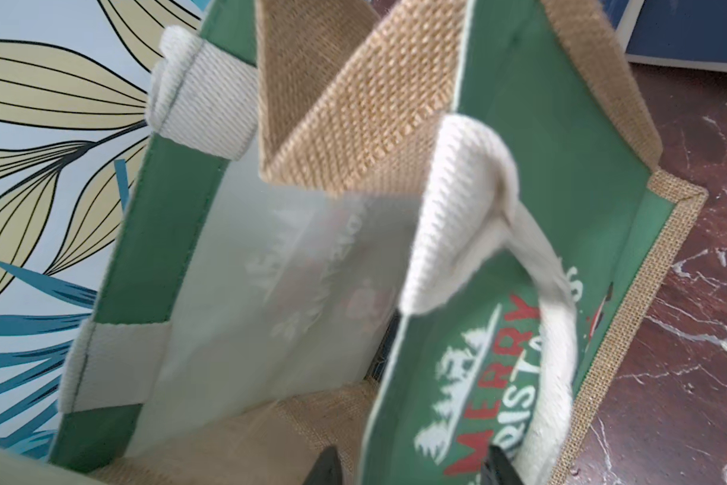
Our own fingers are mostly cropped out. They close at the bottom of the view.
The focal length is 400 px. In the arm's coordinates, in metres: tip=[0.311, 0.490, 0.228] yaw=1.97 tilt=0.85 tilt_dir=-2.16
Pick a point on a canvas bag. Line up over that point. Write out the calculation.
Canvas bag: at (480, 107)
Going straight down, the gripper lands at: (578, 380)
Offset right in the picture: about 0.030 m, after correcting for the viewing angle (in raw pixels, the point is left of the landing spot)
Offset up in the picture: about 0.068 m
Picture right, in the arm's axes = (cos(yaw), sin(yaw)) = (cos(1.97), sin(1.97)) = (-0.389, 0.921)
Picture up, in the arm's axes = (-sin(yaw), cos(yaw)) = (-0.921, -0.389)
Move = offset right * picture right + offset up * picture up = 0.030 * (-0.389, 0.921) + 0.068 * (-0.921, -0.389) = (-0.074, 0.001) m
New position = tip + move = (0.311, 0.490) + (-0.074, 0.001) = (0.237, 0.491) m
Distance to move = sqrt((-0.074)^2 + 0.001^2) = 0.074 m
Lined up before moving (within 0.02 m)? 0.074 >= 0.02, so no
